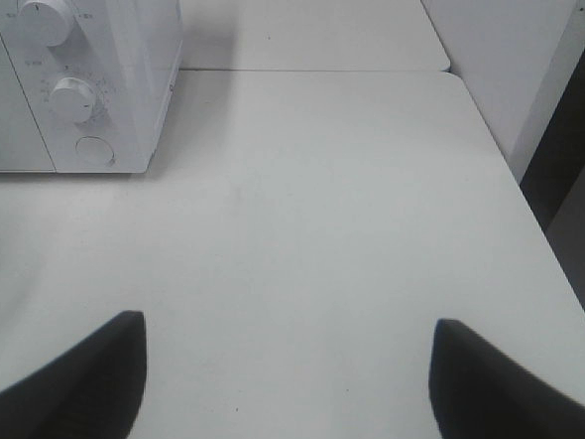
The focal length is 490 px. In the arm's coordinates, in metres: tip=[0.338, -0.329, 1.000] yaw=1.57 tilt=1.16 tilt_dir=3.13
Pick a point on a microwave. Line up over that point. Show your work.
Microwave: pixel (77, 80)
Going straight down, the gripper lands: below the picture
Gap right in the picture ~ -0.182 m
Gap up in the picture ~ 0.340 m
Picture right, in the arm's axes = (cos(yaw), sin(yaw)) = (cos(1.57), sin(1.57)) = (0.001, 1.000)
Picture up, in the arm's axes = (-sin(yaw), cos(yaw)) = (-1.000, 0.001)
Move = gap right * picture right + gap up * picture up = -0.182 * (0.001, 1.000) + 0.340 * (-1.000, 0.001) = (-0.340, -0.182) m
Target = tip + move = (0.338, -0.329) + (-0.340, -0.182) = (-0.002, -0.511) m
Length of the move = sqrt((-0.340)**2 + (-0.182)**2) = 0.386 m
Already lined up (within 0.02 m)? 0.386 >= 0.02, so no
